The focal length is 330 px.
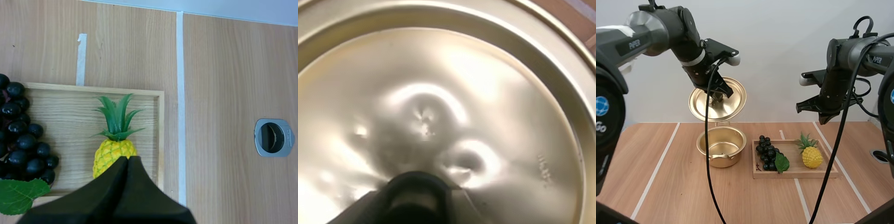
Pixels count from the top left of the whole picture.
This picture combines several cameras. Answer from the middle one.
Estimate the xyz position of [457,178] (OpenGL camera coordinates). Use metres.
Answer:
(0.005, -0.033, -0.162)

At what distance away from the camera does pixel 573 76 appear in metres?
0.16

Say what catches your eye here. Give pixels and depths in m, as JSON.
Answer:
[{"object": "gold lid", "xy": [329, 136], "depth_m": 0.163}]

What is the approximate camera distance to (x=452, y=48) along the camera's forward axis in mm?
170

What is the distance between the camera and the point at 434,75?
0.17 metres

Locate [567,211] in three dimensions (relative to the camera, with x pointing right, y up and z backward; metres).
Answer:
(0.060, -0.050, -0.162)

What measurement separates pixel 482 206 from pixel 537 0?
0.31 meters

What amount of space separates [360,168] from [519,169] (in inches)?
3.07

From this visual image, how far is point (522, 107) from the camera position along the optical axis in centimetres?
16.8

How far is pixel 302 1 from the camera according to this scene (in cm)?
16.1

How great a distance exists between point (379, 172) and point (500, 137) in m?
0.06

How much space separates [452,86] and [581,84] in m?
0.06

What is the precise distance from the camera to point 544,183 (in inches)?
6.43

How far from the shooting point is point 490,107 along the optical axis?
167mm

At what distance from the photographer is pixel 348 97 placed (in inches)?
6.52
